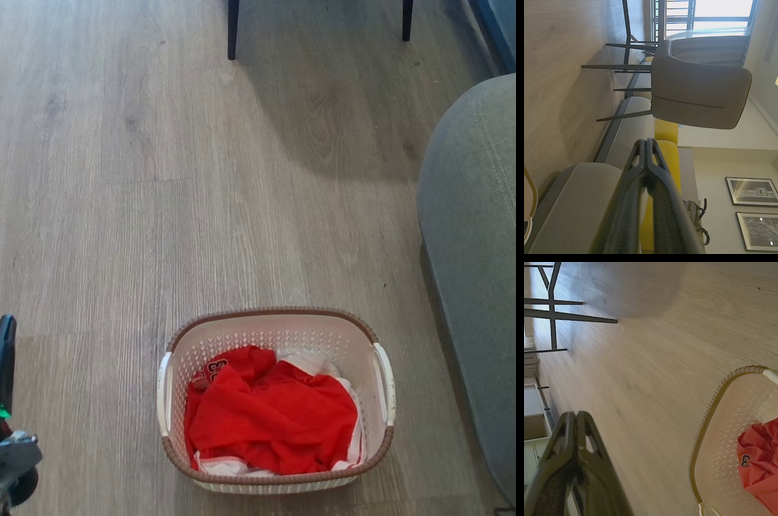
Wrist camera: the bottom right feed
which one is more distant the spot at pixel x=674, y=496 or the basket at x=711, y=467
Reply in plain English.
The spot at pixel x=674, y=496 is the farther one.
Estimate the distance that separates the spot at pixel x=674, y=496 and the basket at x=711, y=467. Reply in plain English.
That's roughly 409 mm.
I need the actual distance from the spot at pixel x=748, y=313 to the spot at pixel x=632, y=446, not the on-screen one. Reply in plain English.
It's about 726 mm.
